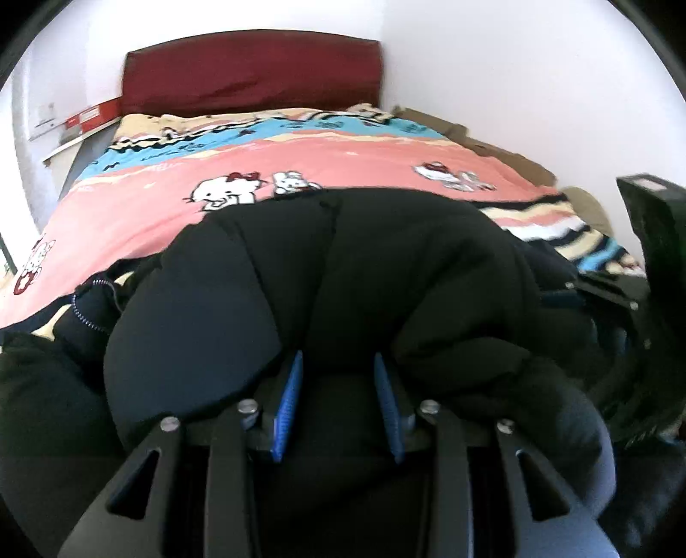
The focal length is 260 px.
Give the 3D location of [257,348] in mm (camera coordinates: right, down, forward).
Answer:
(-33, 24, 101)

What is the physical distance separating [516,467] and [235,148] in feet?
2.693

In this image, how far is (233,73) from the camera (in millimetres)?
893

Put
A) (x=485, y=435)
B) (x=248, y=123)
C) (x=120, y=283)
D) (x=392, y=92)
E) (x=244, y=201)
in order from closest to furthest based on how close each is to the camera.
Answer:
(x=485, y=435) → (x=120, y=283) → (x=244, y=201) → (x=248, y=123) → (x=392, y=92)

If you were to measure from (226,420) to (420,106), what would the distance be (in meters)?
1.502

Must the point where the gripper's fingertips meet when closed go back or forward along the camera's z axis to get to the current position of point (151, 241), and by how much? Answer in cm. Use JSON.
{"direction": "forward", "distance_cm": 15.4}

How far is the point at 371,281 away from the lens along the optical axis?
11.6 cm

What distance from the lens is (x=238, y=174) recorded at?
0.488 metres

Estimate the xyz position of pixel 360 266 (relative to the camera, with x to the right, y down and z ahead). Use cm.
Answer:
(1.0, -1.0, 11.7)

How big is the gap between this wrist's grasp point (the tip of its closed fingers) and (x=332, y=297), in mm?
34

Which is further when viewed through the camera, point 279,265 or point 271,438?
point 279,265

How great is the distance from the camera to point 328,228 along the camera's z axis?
0.417 feet

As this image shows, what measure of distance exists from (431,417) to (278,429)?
4.7 cm

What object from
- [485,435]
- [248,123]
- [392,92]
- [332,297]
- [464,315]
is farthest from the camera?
[392,92]

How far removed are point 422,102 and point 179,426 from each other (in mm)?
1504

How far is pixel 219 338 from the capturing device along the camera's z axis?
95 millimetres

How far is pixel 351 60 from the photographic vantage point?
1.084 m

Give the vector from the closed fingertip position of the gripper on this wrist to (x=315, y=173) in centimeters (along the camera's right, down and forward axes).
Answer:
(-4.8, -27.6, 39.0)

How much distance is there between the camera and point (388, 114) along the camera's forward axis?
1086 millimetres

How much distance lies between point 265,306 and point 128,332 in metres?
0.062

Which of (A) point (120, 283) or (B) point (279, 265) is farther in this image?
(A) point (120, 283)

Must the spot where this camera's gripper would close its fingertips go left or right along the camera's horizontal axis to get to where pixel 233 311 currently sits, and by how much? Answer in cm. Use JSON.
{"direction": "left", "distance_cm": 4.3}

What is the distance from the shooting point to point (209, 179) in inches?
18.44

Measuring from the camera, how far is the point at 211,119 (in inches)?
36.06

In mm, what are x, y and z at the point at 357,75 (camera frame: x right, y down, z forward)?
(108, -1222, 1153)

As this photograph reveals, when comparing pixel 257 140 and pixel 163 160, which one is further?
pixel 257 140

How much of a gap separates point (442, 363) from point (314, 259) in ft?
0.238
